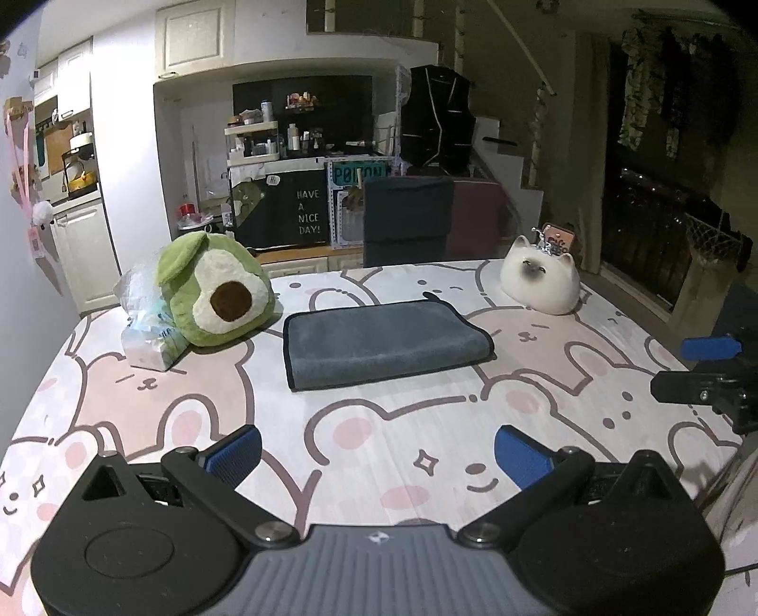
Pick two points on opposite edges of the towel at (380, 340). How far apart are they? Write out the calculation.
Actual span ≈ 30.4 cm
Endpoints: (283, 356), (474, 325)
Span in the image = √((474 - 283)² + (356 - 325)²) = 193 px
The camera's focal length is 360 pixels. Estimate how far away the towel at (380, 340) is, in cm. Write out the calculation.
Depth = focal length · actual span / span in the image = 360 · 30.4 / 193 = 56.7 cm
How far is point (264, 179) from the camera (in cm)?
195.2
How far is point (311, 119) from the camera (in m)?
1.880
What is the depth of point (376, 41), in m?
1.469
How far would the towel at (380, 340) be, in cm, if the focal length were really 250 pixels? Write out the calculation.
Depth = focal length · actual span / span in the image = 250 · 30.4 / 193 = 39.4 cm
